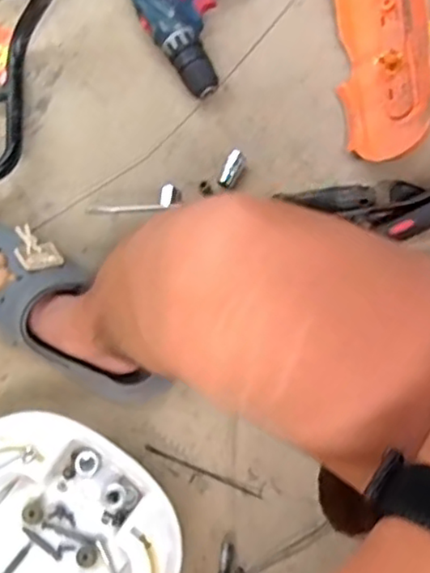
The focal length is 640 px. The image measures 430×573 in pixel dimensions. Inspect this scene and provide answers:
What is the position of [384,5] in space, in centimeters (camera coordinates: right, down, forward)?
(19.3, -32.0, 74.4)

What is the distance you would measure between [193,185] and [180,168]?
0.027m

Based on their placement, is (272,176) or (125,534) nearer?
(125,534)

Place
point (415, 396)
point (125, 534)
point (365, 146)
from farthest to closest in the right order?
point (365, 146), point (125, 534), point (415, 396)

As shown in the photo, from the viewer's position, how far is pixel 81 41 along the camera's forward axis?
0.763 metres

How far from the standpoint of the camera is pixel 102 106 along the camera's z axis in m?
0.745

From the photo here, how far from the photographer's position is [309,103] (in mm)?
740

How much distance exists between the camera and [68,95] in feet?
2.456

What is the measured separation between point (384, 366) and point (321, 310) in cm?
3.4

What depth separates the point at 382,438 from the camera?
0.256 metres

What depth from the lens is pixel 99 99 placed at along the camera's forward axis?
0.747 metres

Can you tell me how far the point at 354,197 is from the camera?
68.6cm

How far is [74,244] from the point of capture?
70.4cm

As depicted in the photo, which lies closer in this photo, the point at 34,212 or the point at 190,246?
the point at 190,246

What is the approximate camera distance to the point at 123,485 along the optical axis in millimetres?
633

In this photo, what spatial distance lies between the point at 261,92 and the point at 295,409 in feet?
1.866

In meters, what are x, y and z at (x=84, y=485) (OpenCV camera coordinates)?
(-0.130, 0.199, 0.639)

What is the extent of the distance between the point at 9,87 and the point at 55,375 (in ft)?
1.076

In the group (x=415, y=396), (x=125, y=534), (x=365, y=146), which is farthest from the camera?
(x=365, y=146)

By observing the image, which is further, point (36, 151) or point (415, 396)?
point (36, 151)

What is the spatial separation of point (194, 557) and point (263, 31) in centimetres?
58.7

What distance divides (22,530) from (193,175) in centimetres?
41.2

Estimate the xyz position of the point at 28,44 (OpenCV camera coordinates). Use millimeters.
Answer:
(-215, -280, 753)
